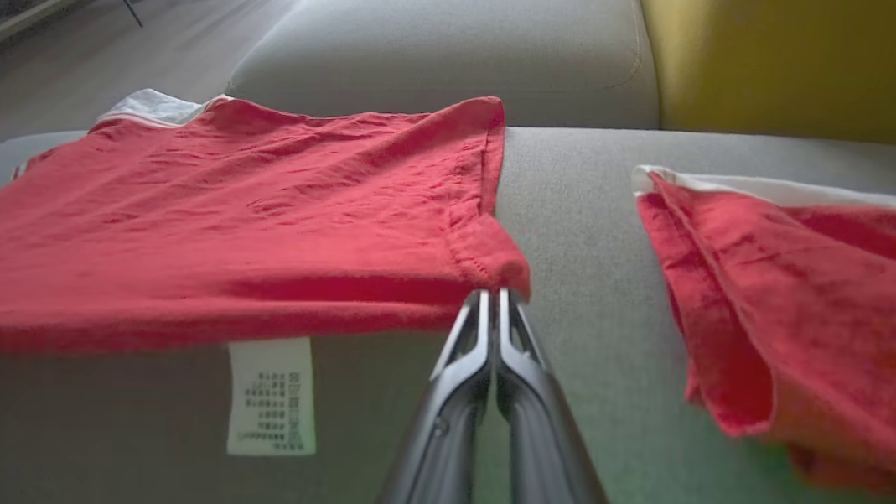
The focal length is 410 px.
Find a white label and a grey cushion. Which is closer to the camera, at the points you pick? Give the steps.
White label: pixel (273, 426), depth ≈ 17.7 cm
Grey cushion: pixel (497, 15), depth ≈ 51.9 cm
Depths: 17.7 < 51.9
Closer to the camera: white label
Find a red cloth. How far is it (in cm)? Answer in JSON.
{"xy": [851, 304], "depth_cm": 13.1}
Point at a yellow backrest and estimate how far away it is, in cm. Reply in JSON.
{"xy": [836, 33], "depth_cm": 33.3}
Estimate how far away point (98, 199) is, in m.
0.249
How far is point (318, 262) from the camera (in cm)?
19.2
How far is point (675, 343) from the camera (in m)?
0.186
